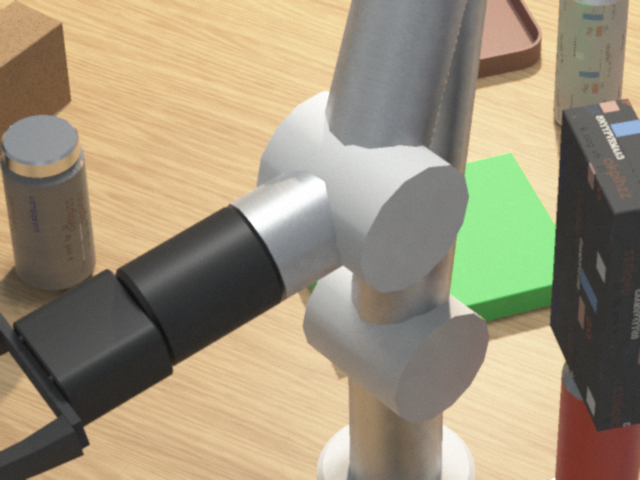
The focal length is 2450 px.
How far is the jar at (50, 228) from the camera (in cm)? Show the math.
Actual span ~ 13.2 cm
Edges: (37, 116), (58, 289)
Span in pixels = sqrt((58 - 37)**2 + (289 - 116)**2) = 174 px
Depth = focal length * actual span / span in pixels = 2450 * 13.2 / 174 = 185.9 cm
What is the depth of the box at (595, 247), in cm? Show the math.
Actual span ~ 19.5 cm
Edges: (595, 104), (595, 425)
Span in pixels = 425 - 104 = 321 px
Depth = focal length * actual span / span in pixels = 2450 * 19.5 / 321 = 148.8 cm
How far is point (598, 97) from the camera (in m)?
1.899
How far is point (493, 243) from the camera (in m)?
1.806
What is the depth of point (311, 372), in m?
1.741
